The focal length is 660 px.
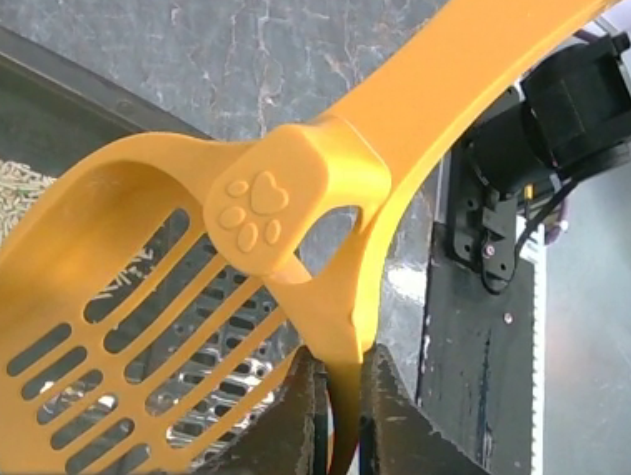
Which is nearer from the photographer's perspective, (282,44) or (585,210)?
(282,44)

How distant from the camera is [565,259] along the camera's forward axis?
1.896 feet

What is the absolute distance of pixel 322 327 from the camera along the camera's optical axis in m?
0.128

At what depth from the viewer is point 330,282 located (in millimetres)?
127

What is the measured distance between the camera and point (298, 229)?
112 millimetres

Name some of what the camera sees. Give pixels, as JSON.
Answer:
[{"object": "scoop", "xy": [145, 330]}]

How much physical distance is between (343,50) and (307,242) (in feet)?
0.548

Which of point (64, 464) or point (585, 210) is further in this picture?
point (585, 210)

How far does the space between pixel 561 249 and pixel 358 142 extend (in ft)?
1.658

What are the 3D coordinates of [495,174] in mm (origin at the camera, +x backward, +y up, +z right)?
(-511, 50, 142)

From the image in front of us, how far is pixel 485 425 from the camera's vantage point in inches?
18.06

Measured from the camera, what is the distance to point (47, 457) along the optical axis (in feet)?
0.588

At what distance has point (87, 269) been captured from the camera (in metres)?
0.183

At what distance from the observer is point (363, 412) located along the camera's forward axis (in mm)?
102

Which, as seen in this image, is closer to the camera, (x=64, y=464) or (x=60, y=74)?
(x=64, y=464)

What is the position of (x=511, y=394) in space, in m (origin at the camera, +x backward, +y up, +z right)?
(-0.483, -0.119, 0.149)

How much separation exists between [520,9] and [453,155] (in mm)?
415

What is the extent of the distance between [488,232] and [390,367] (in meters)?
0.406
